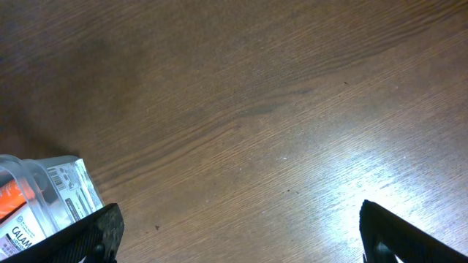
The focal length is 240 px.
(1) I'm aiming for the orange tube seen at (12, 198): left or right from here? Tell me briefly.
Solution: Going by the photo, left.
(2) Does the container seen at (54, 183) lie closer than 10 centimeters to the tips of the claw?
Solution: No.
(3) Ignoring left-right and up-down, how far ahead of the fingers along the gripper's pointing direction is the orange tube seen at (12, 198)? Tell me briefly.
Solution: Around 12.3 centimeters to go.
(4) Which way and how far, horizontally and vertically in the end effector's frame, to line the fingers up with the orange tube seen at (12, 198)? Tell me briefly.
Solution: It's 23.3 centimeters to the left and 9.7 centimeters down.
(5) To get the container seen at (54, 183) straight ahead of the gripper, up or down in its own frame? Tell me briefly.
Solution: Shift down.
